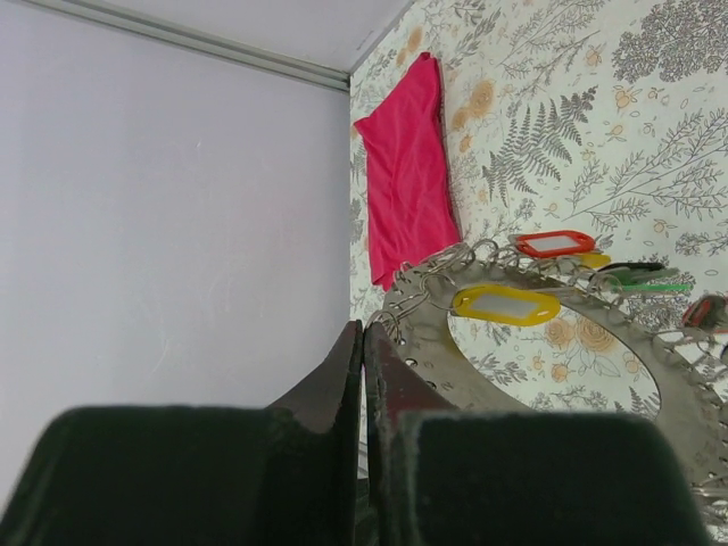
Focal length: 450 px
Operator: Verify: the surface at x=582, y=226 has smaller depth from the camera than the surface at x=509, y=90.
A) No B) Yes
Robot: B
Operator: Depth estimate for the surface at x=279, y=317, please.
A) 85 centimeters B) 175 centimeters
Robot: A
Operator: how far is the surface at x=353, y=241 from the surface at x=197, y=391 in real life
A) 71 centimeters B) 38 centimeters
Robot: B
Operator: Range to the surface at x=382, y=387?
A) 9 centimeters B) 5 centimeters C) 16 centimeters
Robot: A
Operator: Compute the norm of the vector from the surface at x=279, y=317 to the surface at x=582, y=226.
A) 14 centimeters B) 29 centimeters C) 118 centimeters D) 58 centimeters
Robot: D
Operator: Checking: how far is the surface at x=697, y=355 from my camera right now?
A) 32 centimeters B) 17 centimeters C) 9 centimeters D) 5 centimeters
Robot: A
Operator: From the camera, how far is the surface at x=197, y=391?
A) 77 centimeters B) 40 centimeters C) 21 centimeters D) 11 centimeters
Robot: A
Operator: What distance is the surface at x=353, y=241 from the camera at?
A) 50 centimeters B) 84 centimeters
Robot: B
